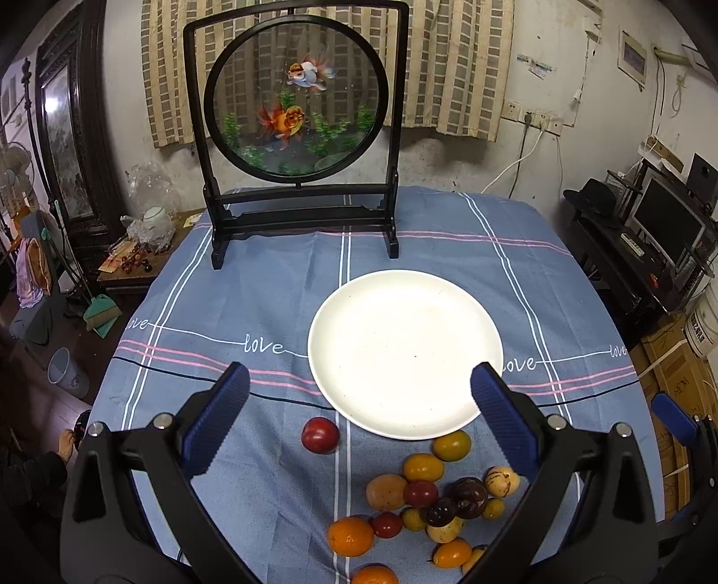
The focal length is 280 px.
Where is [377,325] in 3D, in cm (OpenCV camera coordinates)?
(2.7, 5.7, 38.6)

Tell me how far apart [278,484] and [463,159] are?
1.23m

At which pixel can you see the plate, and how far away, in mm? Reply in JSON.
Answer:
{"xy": [404, 351], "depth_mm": 358}

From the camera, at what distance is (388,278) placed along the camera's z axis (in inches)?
16.54

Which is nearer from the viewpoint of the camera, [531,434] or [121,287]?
[531,434]

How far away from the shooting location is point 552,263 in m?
0.48

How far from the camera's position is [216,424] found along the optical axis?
0.07m

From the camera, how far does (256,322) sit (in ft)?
1.26

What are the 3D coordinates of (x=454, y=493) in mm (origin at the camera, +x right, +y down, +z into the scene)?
(94, 204, 201)

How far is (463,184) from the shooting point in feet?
3.71

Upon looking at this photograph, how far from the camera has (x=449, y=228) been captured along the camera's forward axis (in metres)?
0.55

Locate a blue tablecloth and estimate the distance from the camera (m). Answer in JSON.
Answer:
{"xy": [269, 288], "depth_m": 0.435}

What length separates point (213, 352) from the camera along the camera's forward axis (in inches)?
13.49

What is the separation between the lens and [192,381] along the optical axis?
1.003 feet

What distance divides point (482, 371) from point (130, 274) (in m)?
1.24

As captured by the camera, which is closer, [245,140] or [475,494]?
[475,494]

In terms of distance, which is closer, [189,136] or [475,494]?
[475,494]

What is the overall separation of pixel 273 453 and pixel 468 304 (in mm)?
331

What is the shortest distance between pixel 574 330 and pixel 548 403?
0.16 m
